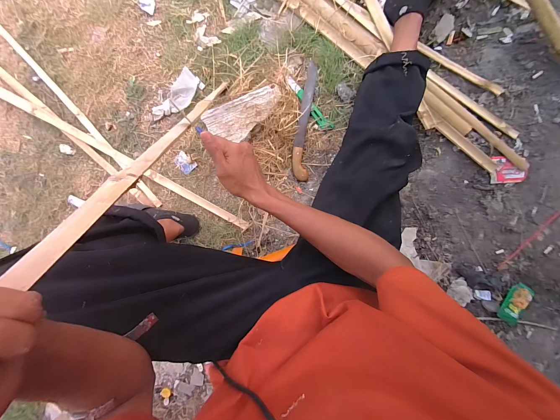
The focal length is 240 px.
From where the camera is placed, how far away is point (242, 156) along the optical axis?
0.371m

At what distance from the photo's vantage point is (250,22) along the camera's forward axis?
27.62 inches

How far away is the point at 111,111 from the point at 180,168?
0.269 meters

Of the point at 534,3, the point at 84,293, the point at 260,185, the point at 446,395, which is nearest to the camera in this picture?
the point at 446,395

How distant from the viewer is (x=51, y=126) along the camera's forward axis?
73.7 cm

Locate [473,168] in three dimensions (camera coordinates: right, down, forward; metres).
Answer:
(0.548, -0.118, 0.690)

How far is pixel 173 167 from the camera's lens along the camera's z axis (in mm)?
726

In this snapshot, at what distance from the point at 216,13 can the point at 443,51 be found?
2.159 ft

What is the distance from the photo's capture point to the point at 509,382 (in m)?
0.173

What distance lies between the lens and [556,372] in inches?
29.04

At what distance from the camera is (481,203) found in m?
0.700

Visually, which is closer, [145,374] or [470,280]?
[145,374]

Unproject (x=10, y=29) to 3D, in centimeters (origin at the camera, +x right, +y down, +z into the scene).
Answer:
(-79.1, -53.0, 71.2)

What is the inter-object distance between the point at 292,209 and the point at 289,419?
0.823 feet

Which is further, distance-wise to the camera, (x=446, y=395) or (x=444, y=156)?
(x=444, y=156)

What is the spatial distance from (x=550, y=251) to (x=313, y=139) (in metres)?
0.752

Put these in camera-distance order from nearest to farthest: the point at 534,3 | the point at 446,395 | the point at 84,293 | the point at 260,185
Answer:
the point at 446,395 < the point at 84,293 < the point at 260,185 < the point at 534,3

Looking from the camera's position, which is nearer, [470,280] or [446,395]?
[446,395]

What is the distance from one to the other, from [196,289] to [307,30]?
0.727 m

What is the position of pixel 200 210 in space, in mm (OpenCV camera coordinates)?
(-240, 2, 734)

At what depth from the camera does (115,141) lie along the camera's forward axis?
734mm

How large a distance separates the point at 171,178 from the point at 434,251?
0.822 m

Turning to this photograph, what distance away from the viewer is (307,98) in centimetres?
69.0
